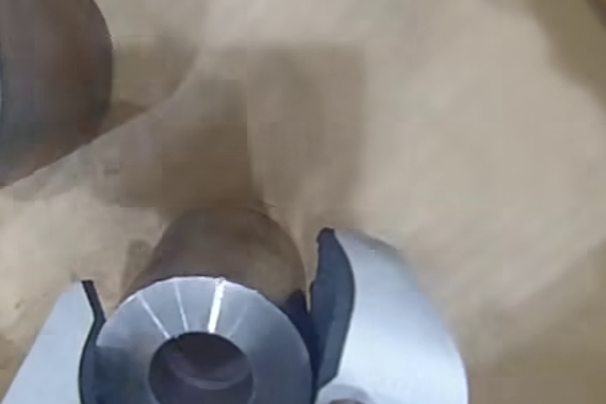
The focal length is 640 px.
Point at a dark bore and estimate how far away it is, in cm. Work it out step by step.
Pixel: (202, 379)
Opposite edges: (149, 378), (253, 378)
Size in the image = 253 - 149 = 104 px
Real size ~ 1.8 cm
Distance = focal length * real size / size in the image = 640 * 1.8 / 104 = 11.1 cm
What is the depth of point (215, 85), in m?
0.154
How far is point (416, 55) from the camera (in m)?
0.145
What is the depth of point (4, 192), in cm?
16.9
